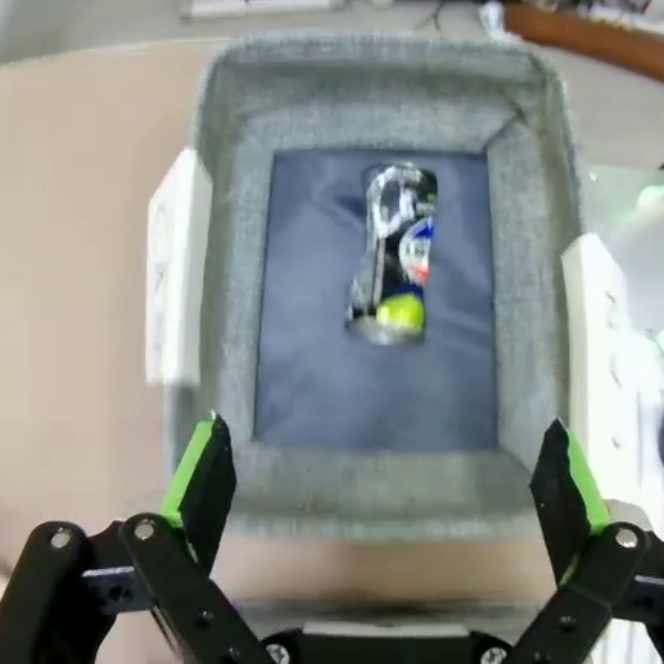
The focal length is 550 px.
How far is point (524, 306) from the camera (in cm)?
31.7
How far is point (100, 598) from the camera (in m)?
0.094
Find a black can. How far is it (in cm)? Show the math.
Pixel: (384, 312)
Edges: (383, 343), (401, 164)
Apparent size = √((401 - 383)² + (343 - 164)²) = 180 px
Actual size ≈ 11.6 cm
Distance = focal length · actual size / apparent size = 550 · 11.6 / 180 = 35.4 cm
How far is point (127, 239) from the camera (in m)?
0.362
